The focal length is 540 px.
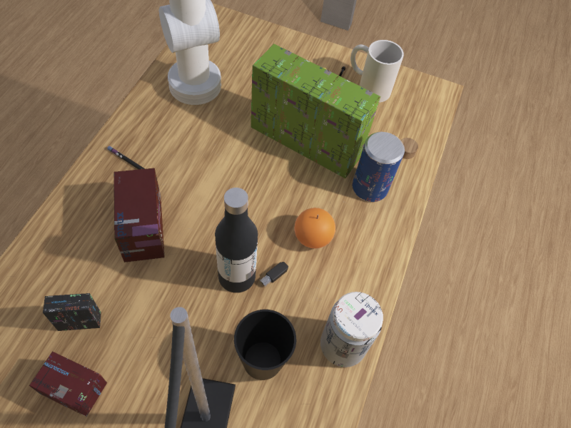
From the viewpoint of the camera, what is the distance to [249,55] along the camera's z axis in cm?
113.9

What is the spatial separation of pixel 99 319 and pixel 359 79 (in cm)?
69.1

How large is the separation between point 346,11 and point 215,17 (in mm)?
1586

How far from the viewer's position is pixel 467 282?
182.5cm

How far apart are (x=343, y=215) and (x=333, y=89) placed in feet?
0.713

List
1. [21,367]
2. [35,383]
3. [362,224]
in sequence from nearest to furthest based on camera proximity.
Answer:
[35,383] < [21,367] < [362,224]

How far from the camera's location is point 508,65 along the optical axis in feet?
7.884

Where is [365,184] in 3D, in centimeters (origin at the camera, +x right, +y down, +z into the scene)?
(13.6, -5.1, 92.8)

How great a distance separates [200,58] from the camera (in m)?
0.988

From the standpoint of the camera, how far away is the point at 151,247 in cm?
84.4

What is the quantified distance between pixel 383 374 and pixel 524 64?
1586 mm

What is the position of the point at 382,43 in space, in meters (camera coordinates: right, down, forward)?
(0.187, -0.329, 1.047)

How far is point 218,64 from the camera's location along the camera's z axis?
1.119m

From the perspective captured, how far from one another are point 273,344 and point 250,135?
40.9 cm

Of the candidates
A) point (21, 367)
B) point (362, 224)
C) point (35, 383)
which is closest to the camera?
point (35, 383)

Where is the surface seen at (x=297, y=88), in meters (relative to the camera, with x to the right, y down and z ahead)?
(0.020, -0.204, 0.883)

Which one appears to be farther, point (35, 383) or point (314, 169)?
point (314, 169)

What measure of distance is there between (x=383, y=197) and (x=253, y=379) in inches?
15.41

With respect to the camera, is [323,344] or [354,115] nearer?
[323,344]

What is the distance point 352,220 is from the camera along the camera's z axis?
0.945 meters

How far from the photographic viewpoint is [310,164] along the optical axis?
39.44 inches

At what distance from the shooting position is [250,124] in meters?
1.030

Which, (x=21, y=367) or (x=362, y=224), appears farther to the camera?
(x=362, y=224)
